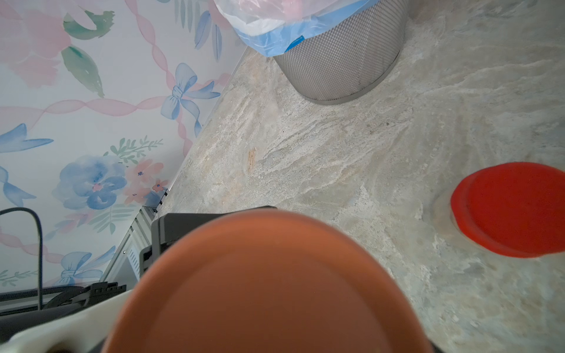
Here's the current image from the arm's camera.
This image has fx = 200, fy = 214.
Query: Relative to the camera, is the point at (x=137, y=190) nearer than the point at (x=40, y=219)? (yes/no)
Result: No.
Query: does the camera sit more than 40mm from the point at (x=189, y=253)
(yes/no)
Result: Yes.
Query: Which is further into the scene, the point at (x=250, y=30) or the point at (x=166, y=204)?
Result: point at (x=166, y=204)
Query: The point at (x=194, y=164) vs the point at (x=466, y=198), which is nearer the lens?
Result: point at (x=466, y=198)
